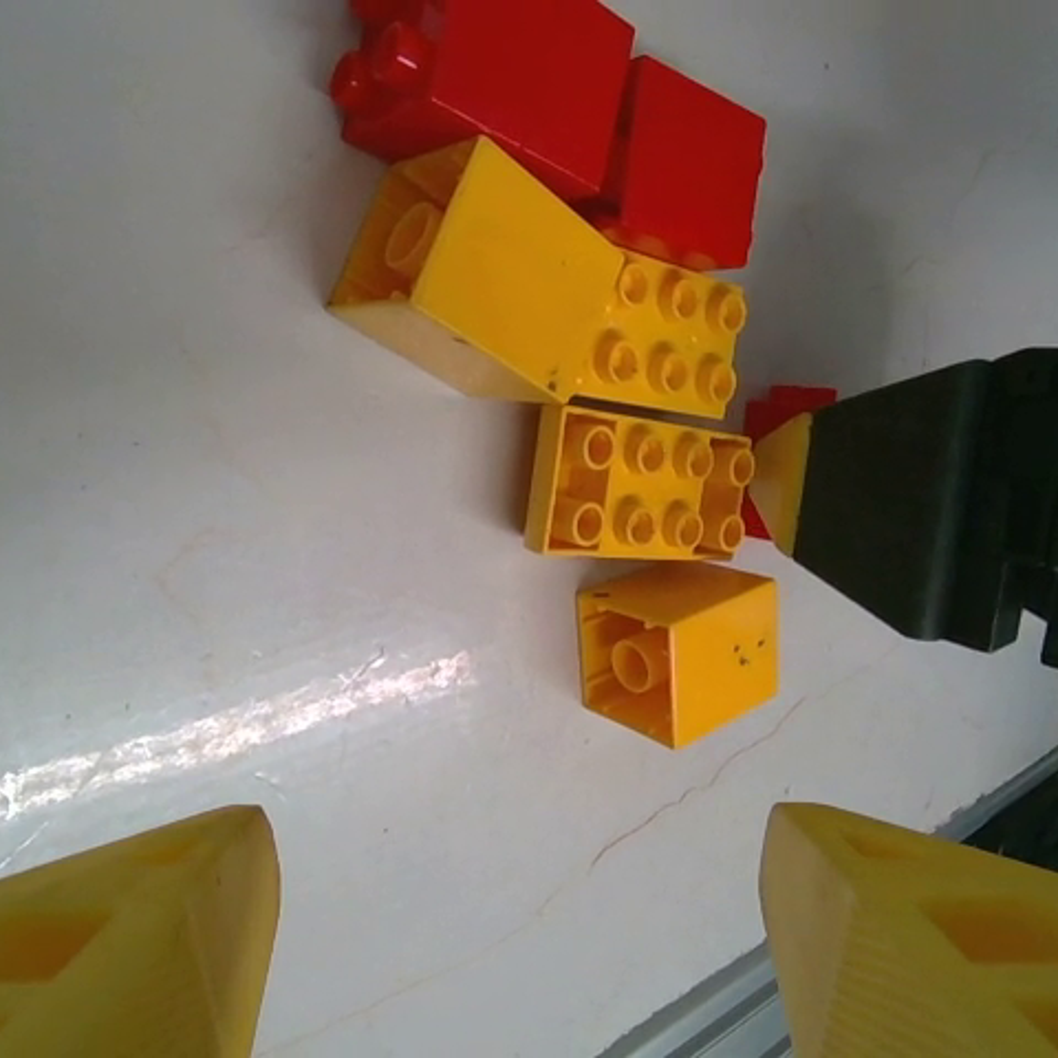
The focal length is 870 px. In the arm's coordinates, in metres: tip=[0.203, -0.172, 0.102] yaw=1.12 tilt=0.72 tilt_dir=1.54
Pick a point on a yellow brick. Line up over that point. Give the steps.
Yellow brick: at (677, 653)
Where the gripper would land: (223, 656)
Offset right in the image ≈ 0.090 m
Offset up in the image ≈ -0.012 m
Image right, in the arm's axes = (cos(yaw), sin(yaw)) = (cos(1.12), sin(1.12)) = (0.436, 0.900)
Image up, in the arm's axes = (-sin(yaw), cos(yaw)) = (-0.900, 0.436)
Move = offset right × image right + offset up × image up = 0.090 × (0.436, 0.900) + (-0.012) × (-0.900, 0.436) = (0.050, 0.076) m
Goal = tip + move = (0.203, -0.172) + (0.050, 0.076) = (0.253, -0.096) m
Length of the move = √(0.050² + 0.076²) = 0.091 m
Lined up before moving (within 0.02 m)? 0.091 ≥ 0.02, so no
